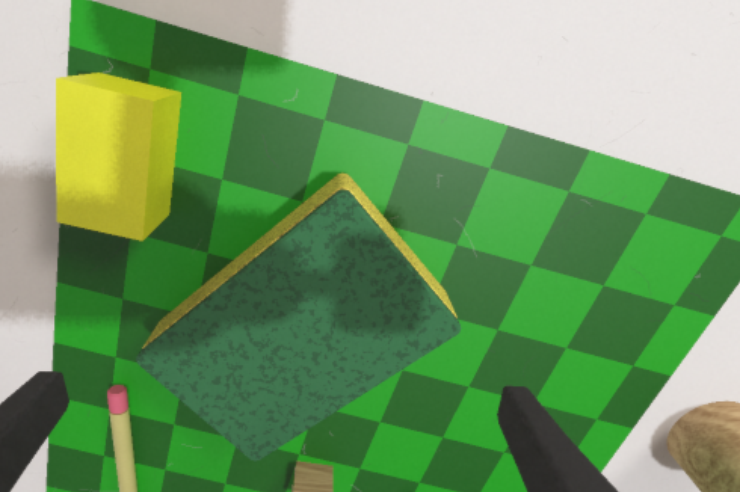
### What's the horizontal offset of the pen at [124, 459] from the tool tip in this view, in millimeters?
Left: 94mm

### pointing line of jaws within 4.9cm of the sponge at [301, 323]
Yes

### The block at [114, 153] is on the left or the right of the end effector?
Left

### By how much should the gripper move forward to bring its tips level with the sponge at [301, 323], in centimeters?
Around 6.8cm

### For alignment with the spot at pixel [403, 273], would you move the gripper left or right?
Right

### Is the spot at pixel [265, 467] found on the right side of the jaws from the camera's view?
No

